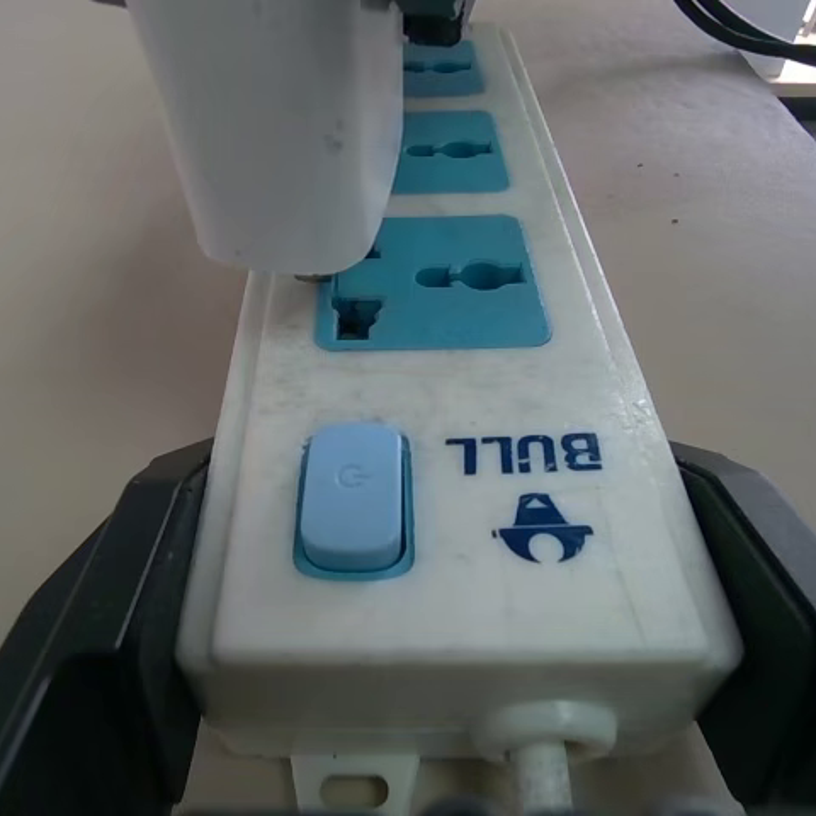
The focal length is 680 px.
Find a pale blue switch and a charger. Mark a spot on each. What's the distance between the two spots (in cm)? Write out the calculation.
Pale blue switch: pixel (356, 500), depth ≈ 7.2 cm
Charger: pixel (272, 128), depth ≈ 6.9 cm
Difference across the image ≈ 4.0 cm
Depth difference = 7.2 - 6.9 = 0.3 cm
Distance = sqrt(difference across the image^2 + depth difference^2) = sqrt(4.0^2 + 0.3^2) = 4.0 cm
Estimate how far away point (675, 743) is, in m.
0.085
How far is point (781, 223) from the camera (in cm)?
16.2
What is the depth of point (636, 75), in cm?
22.0
